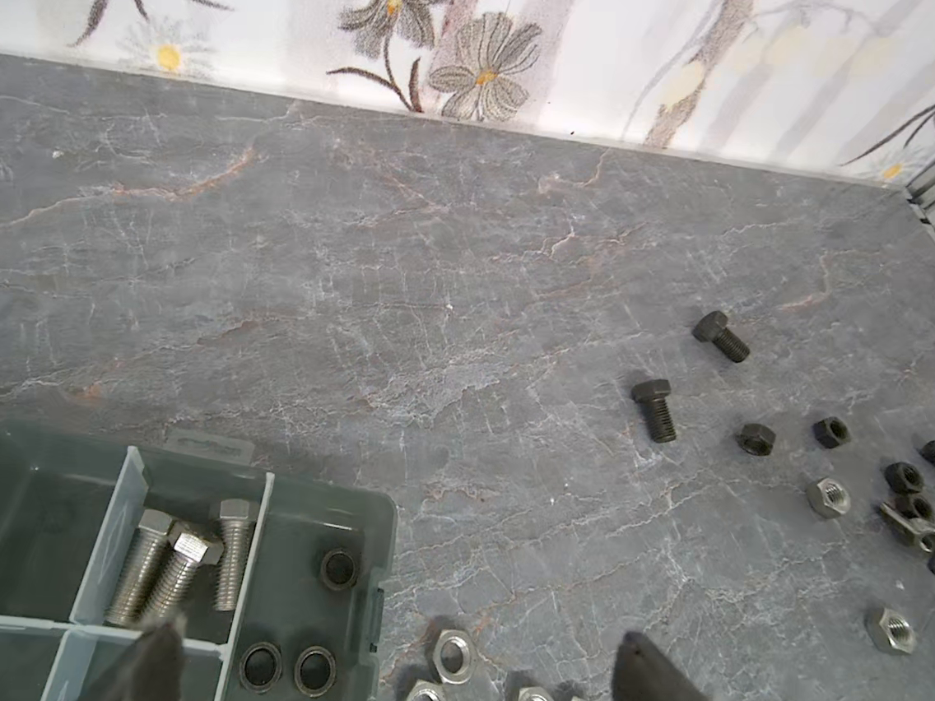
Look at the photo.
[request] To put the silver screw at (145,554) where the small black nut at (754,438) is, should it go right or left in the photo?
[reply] right
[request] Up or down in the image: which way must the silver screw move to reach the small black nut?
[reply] up
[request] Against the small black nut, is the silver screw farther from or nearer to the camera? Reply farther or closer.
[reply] closer
